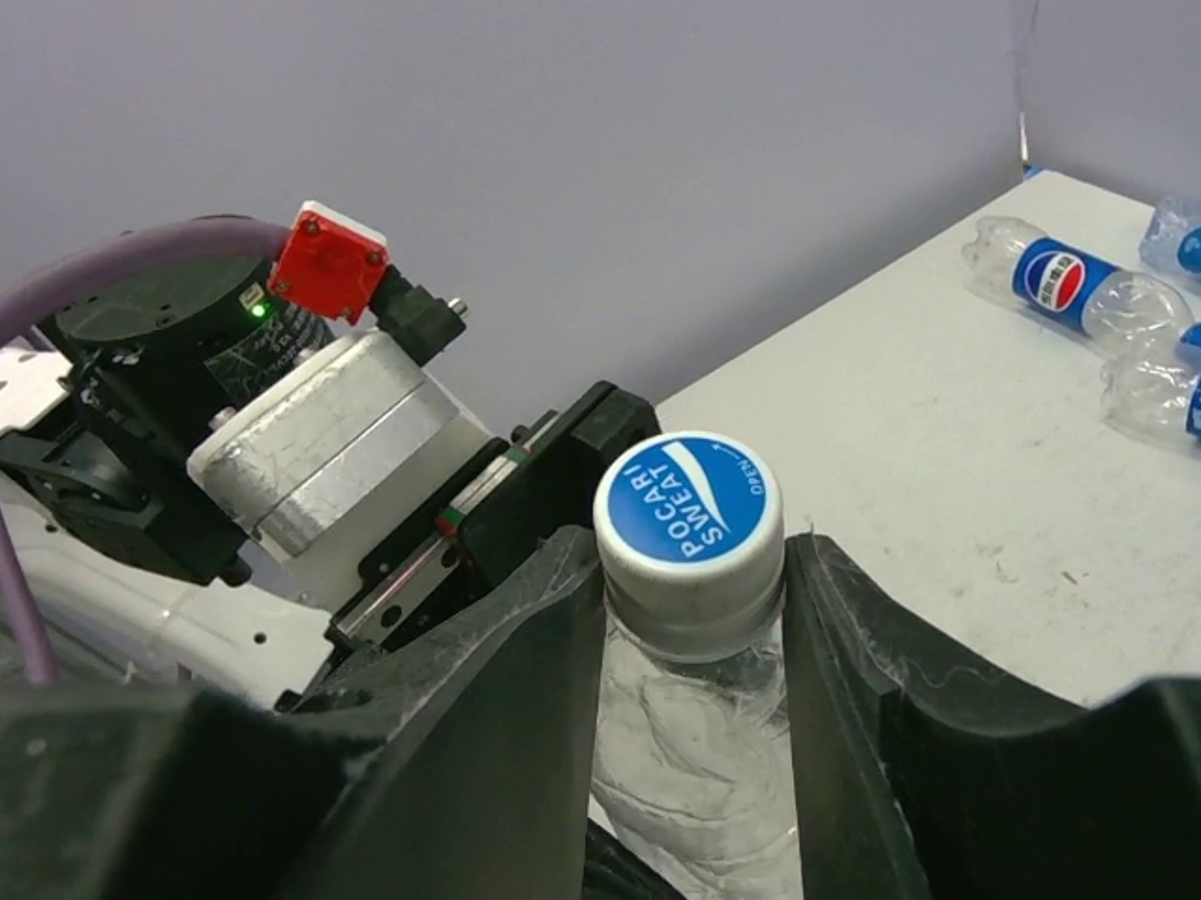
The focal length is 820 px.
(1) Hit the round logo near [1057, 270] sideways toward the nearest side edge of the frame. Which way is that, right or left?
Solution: right
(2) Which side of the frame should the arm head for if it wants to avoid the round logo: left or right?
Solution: left
